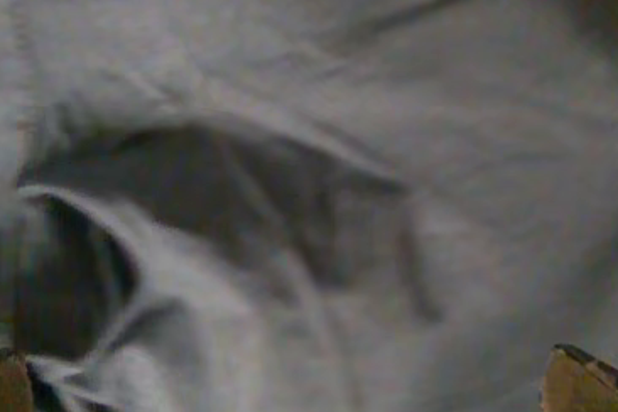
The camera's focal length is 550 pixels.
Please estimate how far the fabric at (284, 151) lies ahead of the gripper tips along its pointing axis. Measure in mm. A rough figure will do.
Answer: 120 mm
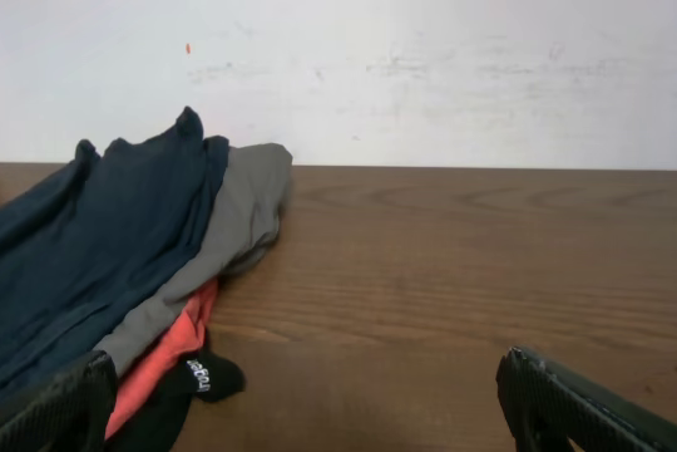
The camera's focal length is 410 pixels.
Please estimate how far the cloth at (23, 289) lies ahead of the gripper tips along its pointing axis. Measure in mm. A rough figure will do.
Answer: 185 mm
